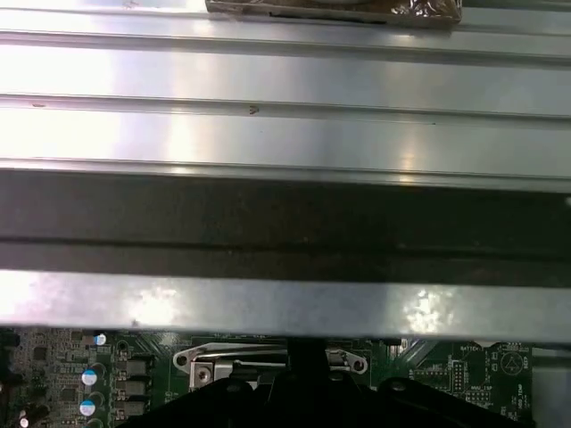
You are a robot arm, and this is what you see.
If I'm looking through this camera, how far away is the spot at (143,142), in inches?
Depth: 8.7 in.

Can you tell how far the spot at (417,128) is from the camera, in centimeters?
22.6 cm, roughly.

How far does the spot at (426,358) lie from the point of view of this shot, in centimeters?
Roughly 19.0 cm.

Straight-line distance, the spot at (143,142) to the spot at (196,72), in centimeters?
Around 5.5 cm.

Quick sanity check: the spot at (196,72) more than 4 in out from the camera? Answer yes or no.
Yes.

